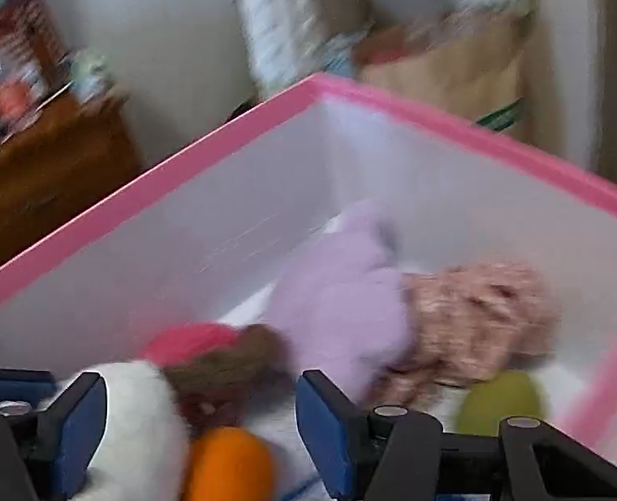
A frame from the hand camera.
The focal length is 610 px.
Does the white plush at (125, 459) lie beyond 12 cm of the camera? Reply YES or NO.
YES
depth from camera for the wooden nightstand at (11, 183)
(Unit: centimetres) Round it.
About 89 cm from the camera.
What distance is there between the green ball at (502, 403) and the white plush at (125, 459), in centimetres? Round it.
Estimated: 14 cm.
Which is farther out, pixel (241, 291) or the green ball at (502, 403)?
Probably pixel (241, 291).
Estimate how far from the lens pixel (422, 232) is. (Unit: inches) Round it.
The camera is 12 in from pixel (422, 232).
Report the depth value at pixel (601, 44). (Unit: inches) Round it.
About 39 in from the camera.
